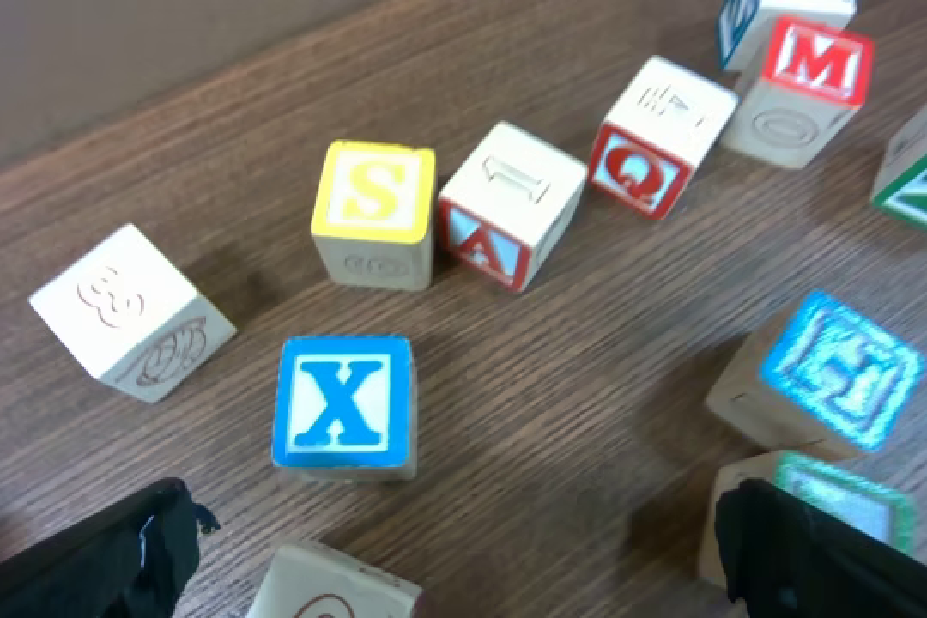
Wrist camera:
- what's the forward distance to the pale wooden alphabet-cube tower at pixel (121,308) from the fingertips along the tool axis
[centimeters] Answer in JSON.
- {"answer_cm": 5.0}
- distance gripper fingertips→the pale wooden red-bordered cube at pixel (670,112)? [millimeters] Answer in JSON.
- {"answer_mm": 124}
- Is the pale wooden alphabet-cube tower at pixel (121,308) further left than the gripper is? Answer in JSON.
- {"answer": true}
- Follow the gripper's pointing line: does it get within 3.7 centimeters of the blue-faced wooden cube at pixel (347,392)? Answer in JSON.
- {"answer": true}
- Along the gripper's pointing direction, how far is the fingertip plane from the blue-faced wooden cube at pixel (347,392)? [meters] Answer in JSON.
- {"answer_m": 0.034}
